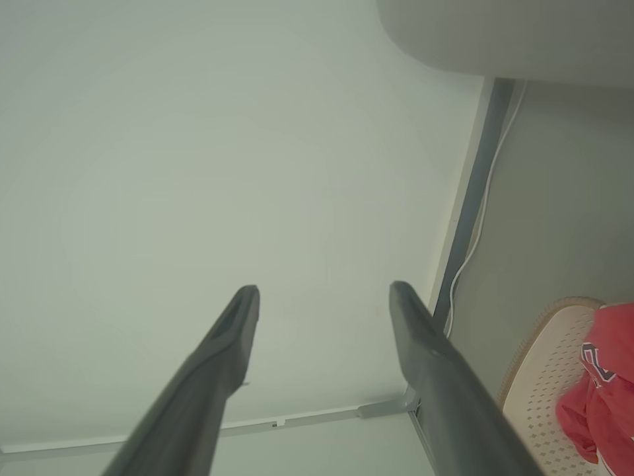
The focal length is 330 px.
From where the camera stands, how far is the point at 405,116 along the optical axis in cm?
65.6

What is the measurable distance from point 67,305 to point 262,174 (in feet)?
1.686

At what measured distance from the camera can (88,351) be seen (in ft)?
2.458

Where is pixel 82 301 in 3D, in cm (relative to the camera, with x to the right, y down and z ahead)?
(-51.0, 13.7, 69.5)

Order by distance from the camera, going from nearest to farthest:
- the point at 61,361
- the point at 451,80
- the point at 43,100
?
the point at 43,100 < the point at 451,80 < the point at 61,361

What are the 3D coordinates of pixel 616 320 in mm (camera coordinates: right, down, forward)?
(278, 76, 287)

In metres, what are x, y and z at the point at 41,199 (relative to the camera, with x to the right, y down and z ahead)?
(-0.506, -0.070, 0.595)

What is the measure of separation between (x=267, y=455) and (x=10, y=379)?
0.677m

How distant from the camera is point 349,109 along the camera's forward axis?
0.629 meters

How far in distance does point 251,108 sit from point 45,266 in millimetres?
520

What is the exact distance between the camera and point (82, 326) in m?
0.719

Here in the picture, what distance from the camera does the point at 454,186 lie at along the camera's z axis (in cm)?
74.5

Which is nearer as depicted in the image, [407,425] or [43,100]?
[43,100]

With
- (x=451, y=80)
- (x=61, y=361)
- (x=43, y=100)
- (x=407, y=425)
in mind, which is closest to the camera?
(x=43, y=100)

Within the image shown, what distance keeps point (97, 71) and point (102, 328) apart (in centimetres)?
53.4

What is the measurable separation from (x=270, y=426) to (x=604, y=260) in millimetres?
923

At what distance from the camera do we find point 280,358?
0.863 metres

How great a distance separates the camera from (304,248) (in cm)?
73.5

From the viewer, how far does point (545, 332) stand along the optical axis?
16.06 inches

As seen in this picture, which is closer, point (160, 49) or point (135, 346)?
point (160, 49)

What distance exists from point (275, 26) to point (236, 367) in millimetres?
602

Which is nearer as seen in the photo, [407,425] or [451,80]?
[451,80]

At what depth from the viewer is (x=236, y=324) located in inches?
3.46
